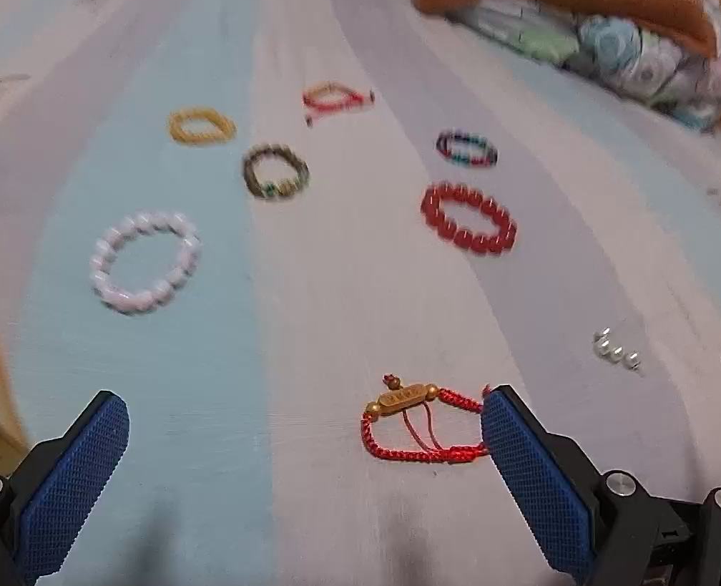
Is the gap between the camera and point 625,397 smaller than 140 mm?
no

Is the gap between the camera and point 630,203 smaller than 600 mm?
yes

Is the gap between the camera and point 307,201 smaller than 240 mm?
no

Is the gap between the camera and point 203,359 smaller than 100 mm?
no

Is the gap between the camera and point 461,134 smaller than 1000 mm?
yes

